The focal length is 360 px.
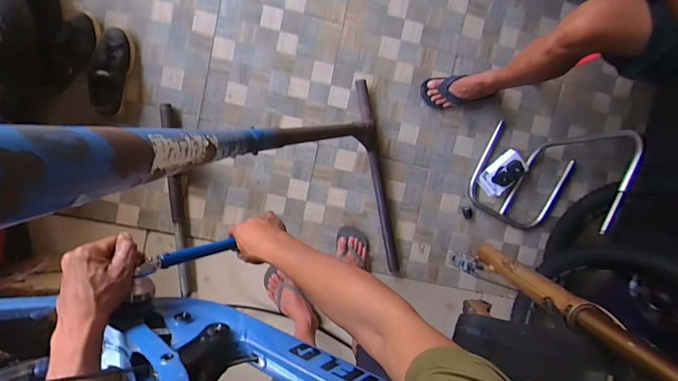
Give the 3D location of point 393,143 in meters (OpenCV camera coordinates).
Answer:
(0.187, -0.162, 1.226)

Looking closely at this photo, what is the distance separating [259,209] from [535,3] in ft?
3.807

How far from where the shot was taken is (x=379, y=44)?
46.84 inches

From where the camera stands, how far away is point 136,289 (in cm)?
50.2

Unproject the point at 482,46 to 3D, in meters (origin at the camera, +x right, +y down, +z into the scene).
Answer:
(0.491, -0.491, 1.229)

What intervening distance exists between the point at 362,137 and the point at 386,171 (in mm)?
191

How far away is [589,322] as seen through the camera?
1.742 ft

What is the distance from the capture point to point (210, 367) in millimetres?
440

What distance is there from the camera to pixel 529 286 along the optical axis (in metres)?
0.661

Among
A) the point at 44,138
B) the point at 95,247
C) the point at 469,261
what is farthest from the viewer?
the point at 469,261

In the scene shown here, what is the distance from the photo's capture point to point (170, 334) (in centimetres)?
47.3

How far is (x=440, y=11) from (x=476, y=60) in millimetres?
204

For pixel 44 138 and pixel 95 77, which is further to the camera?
pixel 95 77

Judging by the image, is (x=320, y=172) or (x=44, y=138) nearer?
(x=44, y=138)

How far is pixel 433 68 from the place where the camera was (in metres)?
1.208

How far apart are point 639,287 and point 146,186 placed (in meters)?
1.539

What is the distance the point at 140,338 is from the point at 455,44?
1208 mm

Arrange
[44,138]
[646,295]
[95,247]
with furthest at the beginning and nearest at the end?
[646,295] → [95,247] → [44,138]

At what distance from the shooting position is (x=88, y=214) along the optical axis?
1165 millimetres

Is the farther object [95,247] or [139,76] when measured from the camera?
[139,76]

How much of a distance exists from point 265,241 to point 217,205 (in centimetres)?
70.5

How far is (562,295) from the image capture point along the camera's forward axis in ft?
1.937

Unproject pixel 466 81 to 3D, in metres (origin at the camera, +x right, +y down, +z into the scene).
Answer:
(0.412, -0.351, 1.161)
